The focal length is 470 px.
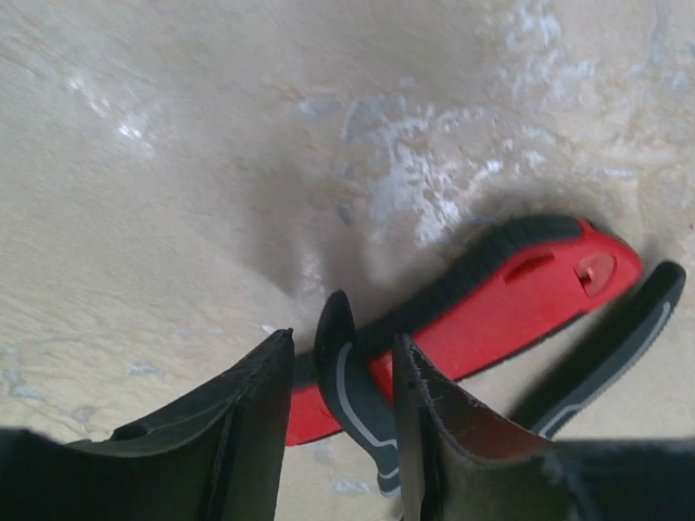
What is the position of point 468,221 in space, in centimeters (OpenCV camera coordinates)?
(3.9, -1.2, 14.9)

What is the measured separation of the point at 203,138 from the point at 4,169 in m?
0.059

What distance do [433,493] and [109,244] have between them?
0.424ft

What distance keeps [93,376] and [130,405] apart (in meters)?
0.019

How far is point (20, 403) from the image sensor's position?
0.185 metres

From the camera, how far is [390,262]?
15.6cm

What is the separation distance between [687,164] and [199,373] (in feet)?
0.600

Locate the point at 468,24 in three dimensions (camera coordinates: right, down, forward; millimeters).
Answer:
(32, -62, 122)

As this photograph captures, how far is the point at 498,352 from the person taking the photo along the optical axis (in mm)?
151

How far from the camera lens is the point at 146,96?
13.0 cm

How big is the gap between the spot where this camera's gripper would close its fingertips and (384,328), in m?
0.019

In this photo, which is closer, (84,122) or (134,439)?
(134,439)

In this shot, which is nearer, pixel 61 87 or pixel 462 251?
pixel 61 87

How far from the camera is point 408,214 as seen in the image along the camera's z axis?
0.148 metres

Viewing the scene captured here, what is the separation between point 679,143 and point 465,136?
67mm

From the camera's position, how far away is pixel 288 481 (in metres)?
0.212

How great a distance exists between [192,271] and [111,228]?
28 mm

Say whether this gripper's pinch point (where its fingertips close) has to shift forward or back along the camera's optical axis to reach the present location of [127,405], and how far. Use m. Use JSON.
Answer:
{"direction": "forward", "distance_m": 0.038}

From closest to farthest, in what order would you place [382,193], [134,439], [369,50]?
[134,439], [369,50], [382,193]

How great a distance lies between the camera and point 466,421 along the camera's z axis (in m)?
0.078

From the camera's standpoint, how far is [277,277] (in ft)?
0.520

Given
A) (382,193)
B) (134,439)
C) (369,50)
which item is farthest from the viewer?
(382,193)

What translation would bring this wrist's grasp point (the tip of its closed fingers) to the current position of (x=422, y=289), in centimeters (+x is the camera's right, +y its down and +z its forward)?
(2.8, -1.6, 1.3)

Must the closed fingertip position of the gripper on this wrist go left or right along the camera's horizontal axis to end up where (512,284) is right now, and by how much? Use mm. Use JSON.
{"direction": "right", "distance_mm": 51}

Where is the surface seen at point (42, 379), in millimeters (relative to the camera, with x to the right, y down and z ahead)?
(-114, 45, 179)

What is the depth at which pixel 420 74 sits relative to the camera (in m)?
0.127

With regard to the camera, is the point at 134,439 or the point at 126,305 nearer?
the point at 134,439
